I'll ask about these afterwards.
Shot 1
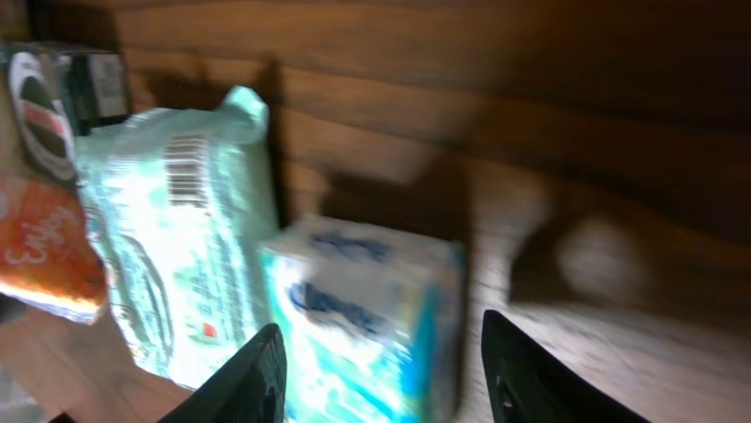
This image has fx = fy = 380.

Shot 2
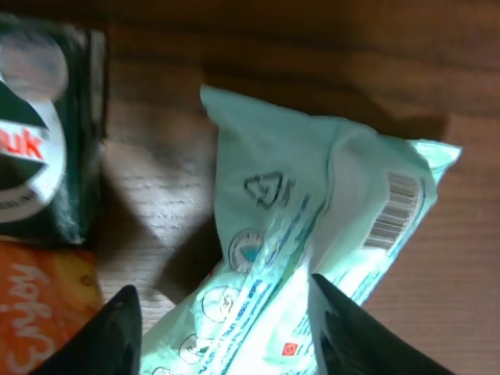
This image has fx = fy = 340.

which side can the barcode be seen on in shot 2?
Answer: right
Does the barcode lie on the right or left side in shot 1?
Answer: left
